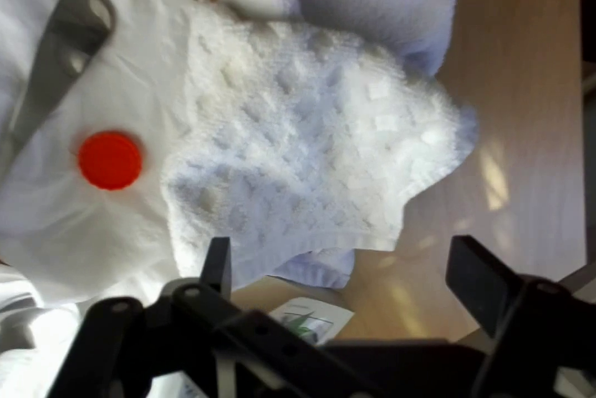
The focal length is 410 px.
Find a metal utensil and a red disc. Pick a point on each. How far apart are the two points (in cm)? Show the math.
Metal utensil: pixel (55, 76), depth ≈ 20.1 cm
Red disc: pixel (110, 161), depth ≈ 22.5 cm
Offset across the image ≈ 4.3 cm
Depth offset = 22.5 - 20.1 = 2.4 cm
Total distance = √(offset across the image² + depth offset²) = √(4.3² + 2.4²) = 4.9 cm
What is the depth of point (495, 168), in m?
0.307
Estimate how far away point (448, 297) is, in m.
0.360
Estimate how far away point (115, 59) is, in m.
0.207
